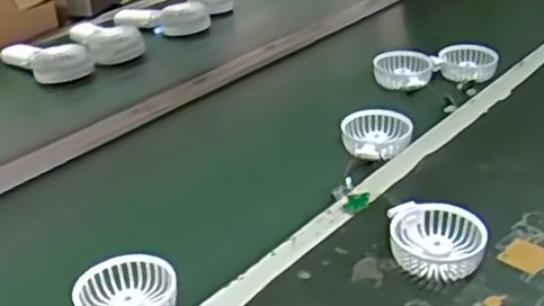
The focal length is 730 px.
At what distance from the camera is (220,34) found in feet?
4.39

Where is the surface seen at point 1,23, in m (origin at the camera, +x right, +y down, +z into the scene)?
(-0.449, -0.218, 1.262)

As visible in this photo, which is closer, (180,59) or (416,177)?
(416,177)

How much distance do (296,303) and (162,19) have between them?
0.80 meters

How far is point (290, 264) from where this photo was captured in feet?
2.29

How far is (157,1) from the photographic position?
1417 mm

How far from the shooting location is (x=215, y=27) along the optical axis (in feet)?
4.39

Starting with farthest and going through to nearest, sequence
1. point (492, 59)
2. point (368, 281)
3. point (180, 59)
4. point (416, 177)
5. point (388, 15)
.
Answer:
point (388, 15), point (180, 59), point (492, 59), point (416, 177), point (368, 281)

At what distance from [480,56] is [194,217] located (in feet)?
1.63

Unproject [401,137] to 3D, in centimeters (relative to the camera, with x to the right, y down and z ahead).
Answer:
(16.4, -1.9, 91.1)

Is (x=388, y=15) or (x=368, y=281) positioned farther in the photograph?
(x=388, y=15)

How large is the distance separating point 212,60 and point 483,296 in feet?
2.60

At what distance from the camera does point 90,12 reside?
1373 millimetres

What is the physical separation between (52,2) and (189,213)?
0.52 metres

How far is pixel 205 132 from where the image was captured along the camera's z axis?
115.2cm

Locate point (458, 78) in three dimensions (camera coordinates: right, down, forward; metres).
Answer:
(0.285, -0.114, 1.088)

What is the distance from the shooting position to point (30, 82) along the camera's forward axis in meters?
1.18

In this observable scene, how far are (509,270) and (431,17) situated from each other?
3.592ft

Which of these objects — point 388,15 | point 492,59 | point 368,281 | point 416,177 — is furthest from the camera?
point 388,15

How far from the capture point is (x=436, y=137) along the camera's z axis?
877mm

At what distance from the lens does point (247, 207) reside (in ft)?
3.70

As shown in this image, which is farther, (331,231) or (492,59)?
(492,59)

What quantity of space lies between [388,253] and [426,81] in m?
0.42
